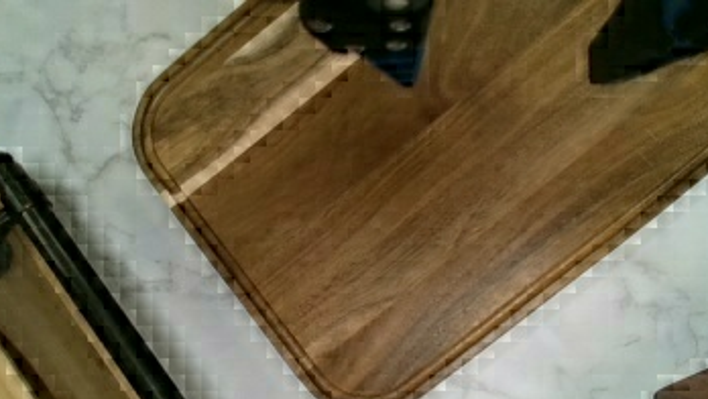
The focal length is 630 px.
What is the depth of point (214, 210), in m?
0.470
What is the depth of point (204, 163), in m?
0.474
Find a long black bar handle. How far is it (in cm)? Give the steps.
Location: (104, 314)
Endpoints: (98, 334), (124, 316)
Apparent span = sqrt((124 - 98)^2 + (334 - 316)^2) = 32 px
Physical span ≈ 1.9 cm
Depth = focal length * physical span / apparent span = 630 * 1.9 / 32 = 37.4 cm
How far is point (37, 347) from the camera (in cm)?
40.0
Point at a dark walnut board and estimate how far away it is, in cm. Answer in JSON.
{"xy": [430, 214], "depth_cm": 45.2}
